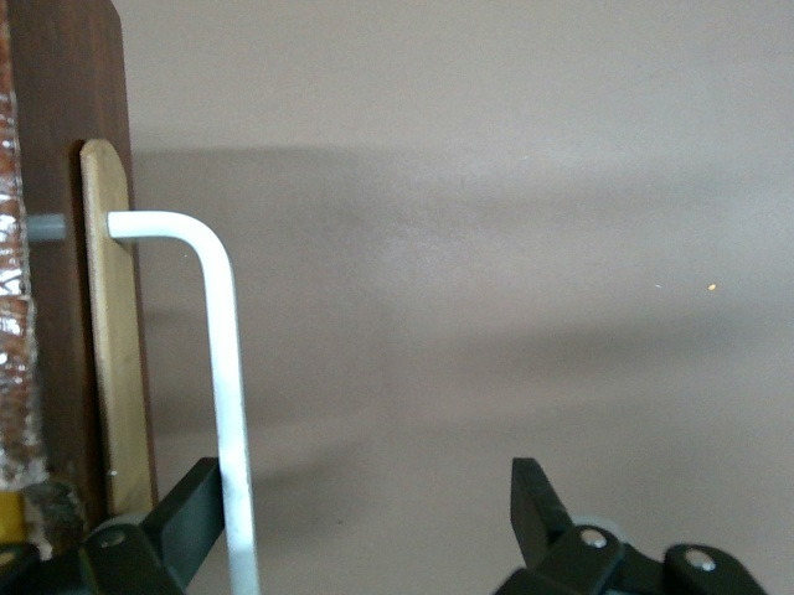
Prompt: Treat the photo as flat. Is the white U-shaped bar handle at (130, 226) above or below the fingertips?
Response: In the photo, the white U-shaped bar handle at (130, 226) is above the fingertips.

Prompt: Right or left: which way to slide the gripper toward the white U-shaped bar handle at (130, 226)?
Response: In this image, the white U-shaped bar handle at (130, 226) sits on the gripper's left.

